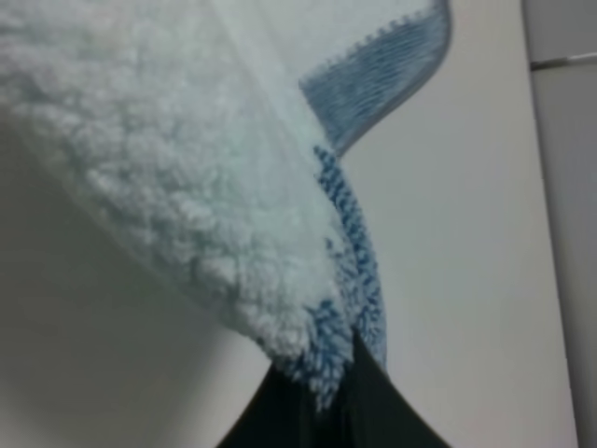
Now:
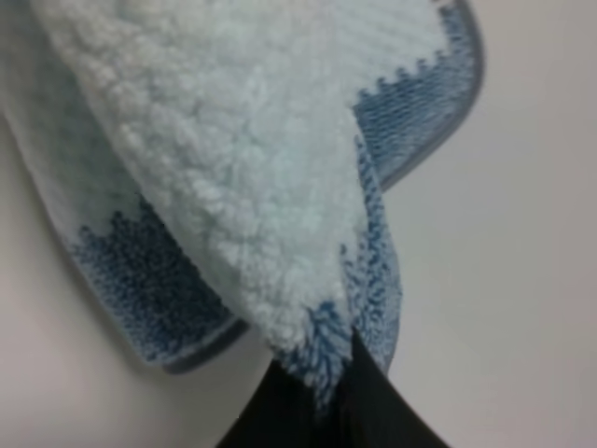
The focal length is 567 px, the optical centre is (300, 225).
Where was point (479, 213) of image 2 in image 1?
[418, 161]
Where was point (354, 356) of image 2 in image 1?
on the gripper
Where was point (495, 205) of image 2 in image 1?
[429, 156]
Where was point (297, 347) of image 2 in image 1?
moved
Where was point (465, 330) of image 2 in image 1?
[414, 256]
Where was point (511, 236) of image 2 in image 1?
[442, 182]
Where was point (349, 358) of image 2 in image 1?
on the gripper
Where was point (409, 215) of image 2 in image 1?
[368, 158]
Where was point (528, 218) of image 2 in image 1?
[453, 169]
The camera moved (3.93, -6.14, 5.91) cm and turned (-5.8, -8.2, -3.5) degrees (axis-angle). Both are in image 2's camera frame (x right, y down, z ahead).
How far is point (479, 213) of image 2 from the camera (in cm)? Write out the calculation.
In image 1: (418, 161)
Lens distortion: small
Corrected for the turn = (418, 161) rotated by (5.8, 8.2, 3.5) degrees = (514, 108)
Parallax in y = 108 − 213 = -105 px
Pixels from centre = 108 − 225 = -117 px
Depth = (focal length × move down − pixels from centre × move ahead) / parallax = (567 × (-6.14) − (-117) × 5.91) / (-105) = (-3481.38 − (-691.47)) / (-105) = -2789.91 / (-105) = 26.6 cm
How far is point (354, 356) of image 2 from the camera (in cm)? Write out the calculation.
In image 1: it moves with the camera, so can't triangulate
Depth by eye ≈ 10.2 cm
